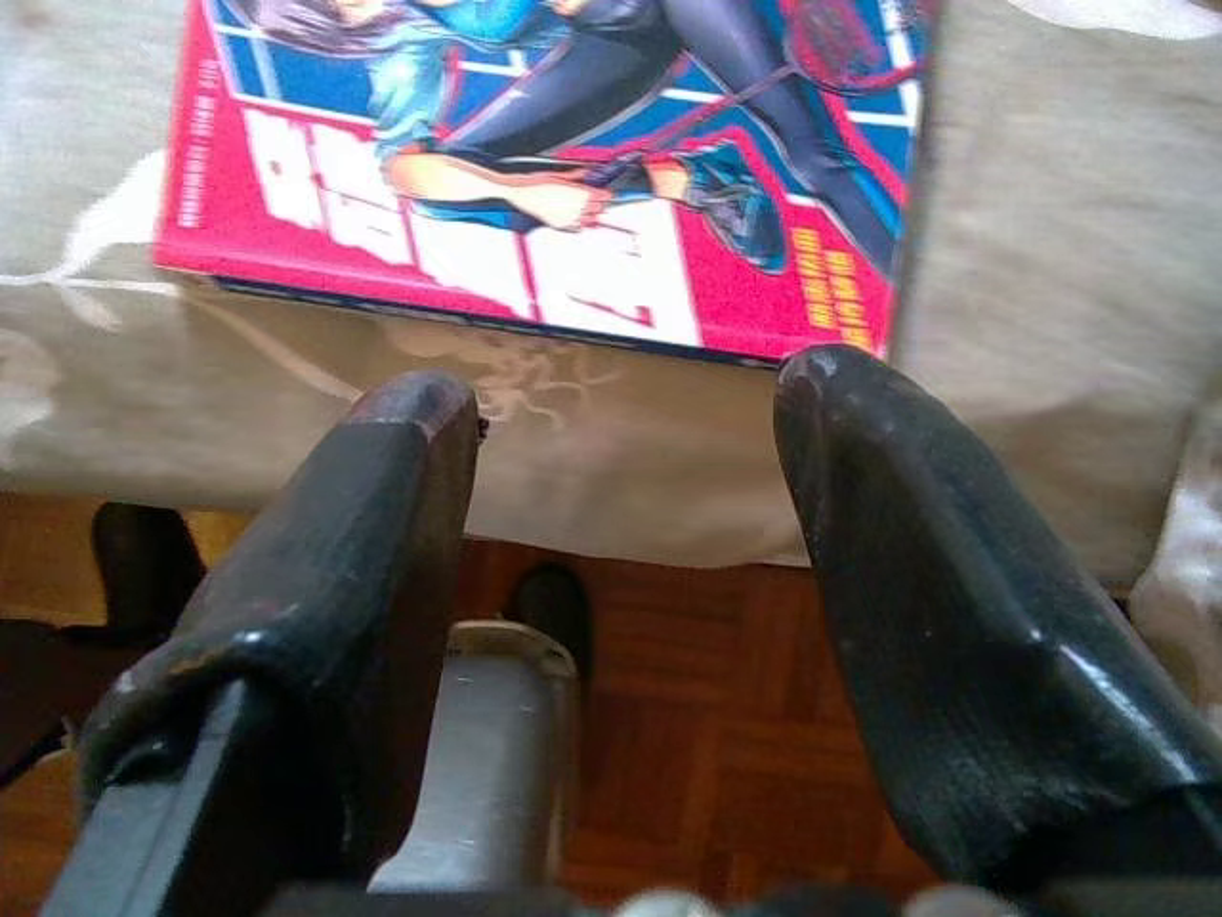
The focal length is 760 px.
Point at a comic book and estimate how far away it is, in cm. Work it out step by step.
Pixel: (673, 176)
Opposite edges: (168, 181), (905, 181)
Apparent span = 905 - 168 = 737 px
Physical span ≈ 21.5 cm
Distance from the camera = focal length × physical span / apparent span = 760 × 21.5 / 737 = 22.2 cm
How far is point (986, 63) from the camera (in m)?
0.223
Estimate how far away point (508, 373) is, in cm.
23.8
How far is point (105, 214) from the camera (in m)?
0.234
